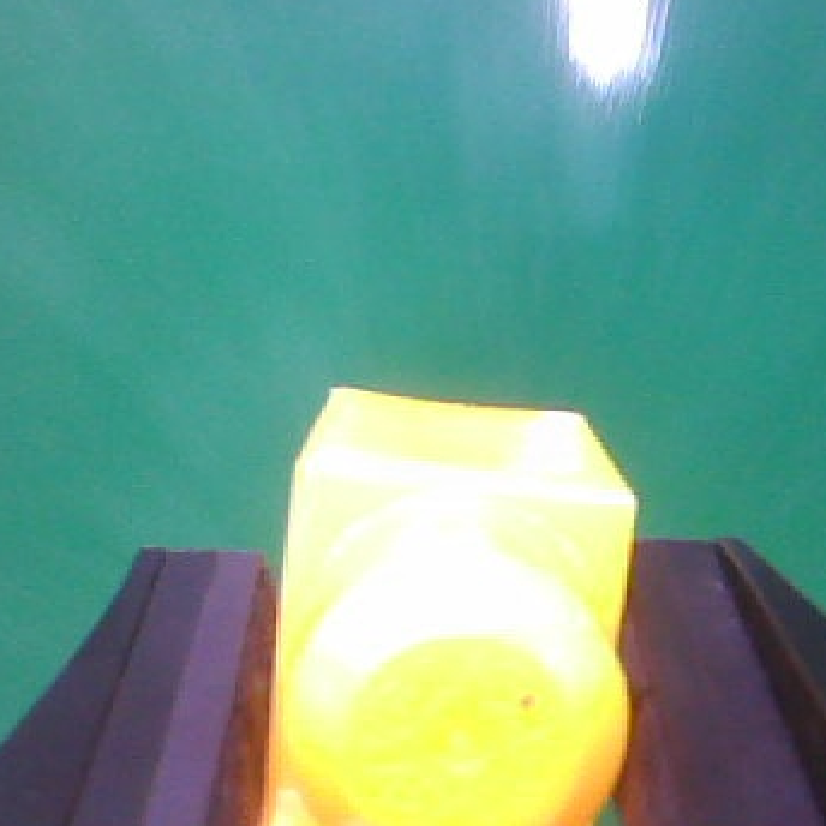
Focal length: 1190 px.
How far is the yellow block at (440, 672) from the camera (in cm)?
10.0
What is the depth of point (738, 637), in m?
0.099
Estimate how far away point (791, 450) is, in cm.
21.6
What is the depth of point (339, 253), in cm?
21.5
